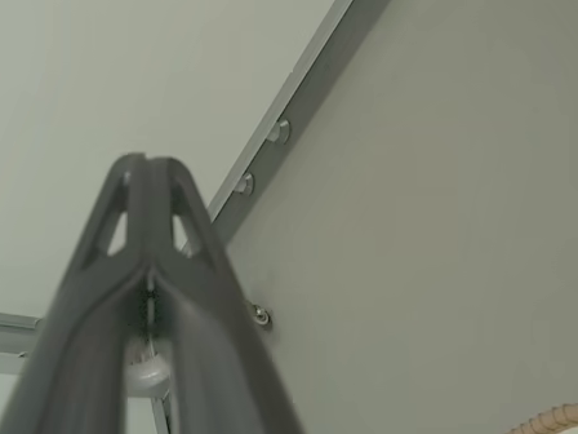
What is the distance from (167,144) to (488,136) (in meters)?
0.35

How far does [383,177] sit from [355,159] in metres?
0.06

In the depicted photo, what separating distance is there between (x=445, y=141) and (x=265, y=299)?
0.33 m

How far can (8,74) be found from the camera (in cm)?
63.9

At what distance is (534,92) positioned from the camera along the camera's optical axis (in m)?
0.61

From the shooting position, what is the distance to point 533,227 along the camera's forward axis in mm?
595

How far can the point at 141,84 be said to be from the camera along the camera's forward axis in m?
0.71

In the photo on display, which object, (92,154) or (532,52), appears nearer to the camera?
(532,52)

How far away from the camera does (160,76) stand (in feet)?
2.33

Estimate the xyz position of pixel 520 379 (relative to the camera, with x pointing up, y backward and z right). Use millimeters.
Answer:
(-126, -587, 178)

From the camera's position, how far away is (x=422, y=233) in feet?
2.27

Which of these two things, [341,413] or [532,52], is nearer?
[532,52]

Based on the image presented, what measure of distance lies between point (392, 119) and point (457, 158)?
0.341 ft

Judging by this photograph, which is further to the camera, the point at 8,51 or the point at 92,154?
the point at 92,154

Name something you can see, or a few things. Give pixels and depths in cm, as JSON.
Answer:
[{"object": "basket", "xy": [541, 432], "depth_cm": 39.5}]

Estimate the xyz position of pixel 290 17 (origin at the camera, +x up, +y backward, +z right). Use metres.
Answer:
(0.224, -0.715, 0.004)

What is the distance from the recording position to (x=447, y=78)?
68.8 centimetres

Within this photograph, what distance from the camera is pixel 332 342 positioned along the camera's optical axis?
0.77m
